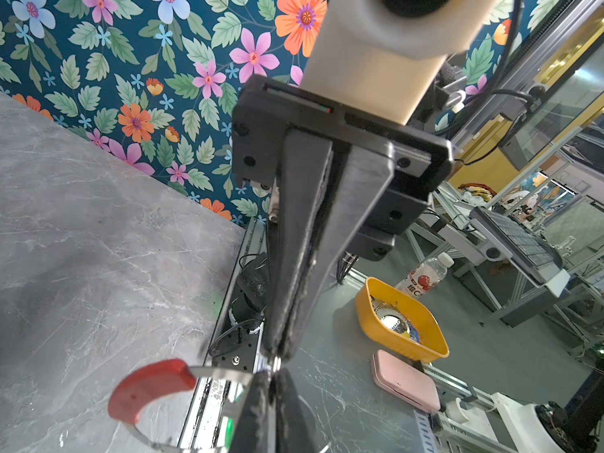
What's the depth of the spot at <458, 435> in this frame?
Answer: 0.610 meters
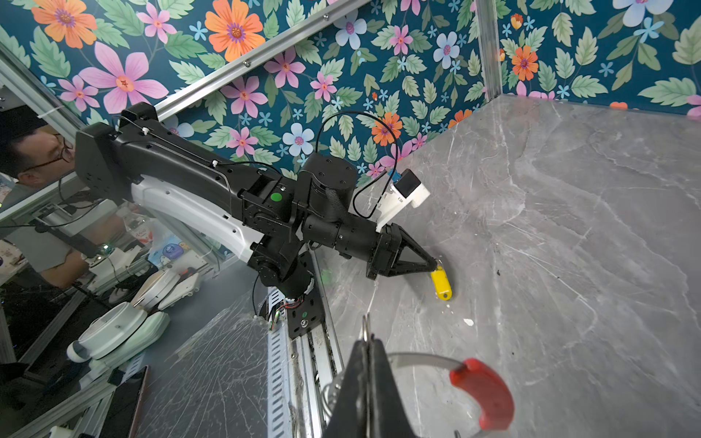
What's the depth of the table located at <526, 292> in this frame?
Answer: 0.341 meters
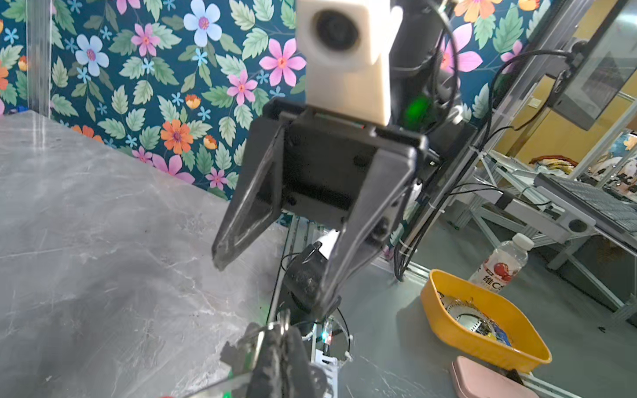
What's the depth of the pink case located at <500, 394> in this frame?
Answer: 0.584 meters
